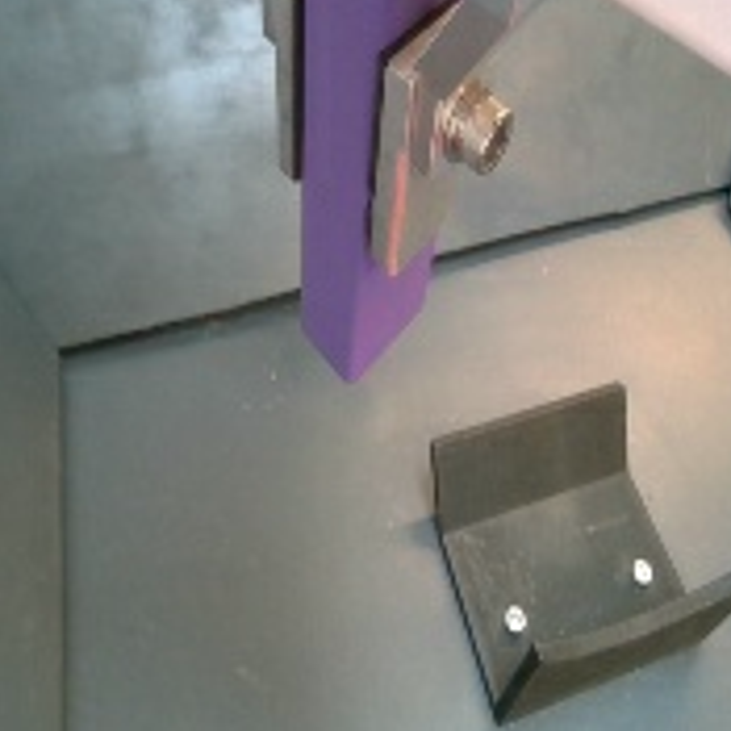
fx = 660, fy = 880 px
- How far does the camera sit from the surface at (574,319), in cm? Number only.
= 45.9
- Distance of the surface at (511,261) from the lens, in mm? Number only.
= 479
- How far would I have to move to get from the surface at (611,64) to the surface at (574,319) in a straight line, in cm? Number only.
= 13.8
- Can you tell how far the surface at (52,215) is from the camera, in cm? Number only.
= 39.3
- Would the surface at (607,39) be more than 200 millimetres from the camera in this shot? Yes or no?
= yes
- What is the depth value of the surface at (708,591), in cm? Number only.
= 31.0
